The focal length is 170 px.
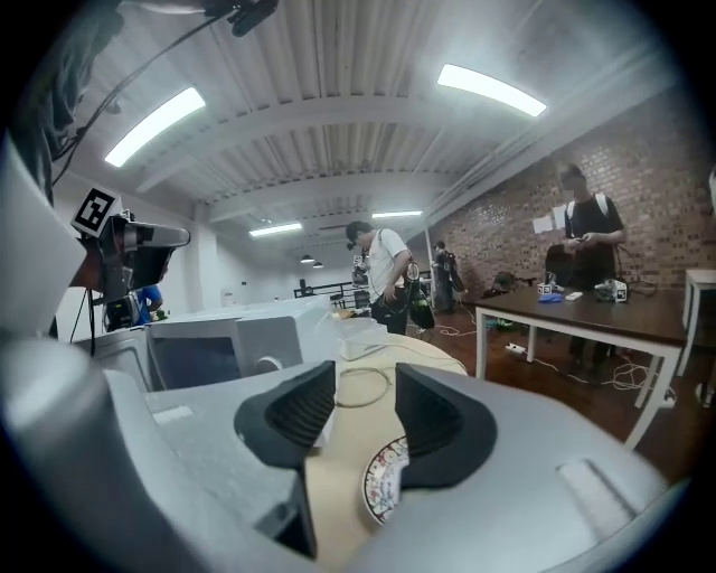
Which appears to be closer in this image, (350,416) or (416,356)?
(350,416)

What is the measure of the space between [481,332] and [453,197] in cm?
352.0

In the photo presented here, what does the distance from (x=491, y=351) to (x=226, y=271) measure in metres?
5.01

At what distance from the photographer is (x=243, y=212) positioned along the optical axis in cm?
269.9

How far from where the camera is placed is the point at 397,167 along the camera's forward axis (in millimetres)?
2691

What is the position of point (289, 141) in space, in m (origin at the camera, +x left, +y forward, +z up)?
(0.955, 1.737, 1.861)

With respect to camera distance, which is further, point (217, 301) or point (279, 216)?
point (279, 216)

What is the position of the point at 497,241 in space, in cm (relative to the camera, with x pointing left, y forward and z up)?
(-244.0, 254.3, 76.5)

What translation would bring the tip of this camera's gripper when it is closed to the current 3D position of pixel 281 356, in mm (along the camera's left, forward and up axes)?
(102, 100, -46)

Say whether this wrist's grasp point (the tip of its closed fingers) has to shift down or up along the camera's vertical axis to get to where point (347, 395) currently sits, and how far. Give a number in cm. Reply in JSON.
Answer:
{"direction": "down", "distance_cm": 22.5}

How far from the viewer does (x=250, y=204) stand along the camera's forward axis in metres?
2.64

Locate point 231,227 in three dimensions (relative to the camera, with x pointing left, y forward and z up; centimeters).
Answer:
(322.1, 345.4, 137.2)

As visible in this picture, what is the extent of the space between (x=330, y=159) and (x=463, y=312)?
370.3 cm

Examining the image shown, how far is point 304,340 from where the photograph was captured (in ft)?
0.75

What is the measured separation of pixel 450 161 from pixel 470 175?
468mm

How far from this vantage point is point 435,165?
2643mm

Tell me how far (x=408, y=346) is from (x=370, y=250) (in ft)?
3.04

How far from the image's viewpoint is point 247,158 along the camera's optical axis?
1.80m

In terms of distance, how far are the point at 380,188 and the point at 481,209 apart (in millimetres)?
2018

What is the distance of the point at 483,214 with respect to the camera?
2.73 m

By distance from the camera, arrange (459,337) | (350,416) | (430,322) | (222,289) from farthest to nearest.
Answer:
(222,289)
(459,337)
(430,322)
(350,416)

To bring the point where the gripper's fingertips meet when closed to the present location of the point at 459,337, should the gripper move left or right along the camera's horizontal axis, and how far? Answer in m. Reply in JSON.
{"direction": "right", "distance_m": 1.348}

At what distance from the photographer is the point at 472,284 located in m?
3.36

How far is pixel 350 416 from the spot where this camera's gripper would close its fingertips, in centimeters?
29.9

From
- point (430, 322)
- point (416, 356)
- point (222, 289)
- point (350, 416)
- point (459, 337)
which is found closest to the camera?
point (350, 416)

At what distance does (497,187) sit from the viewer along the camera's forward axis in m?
2.26

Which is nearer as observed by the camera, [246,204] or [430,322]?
[430,322]
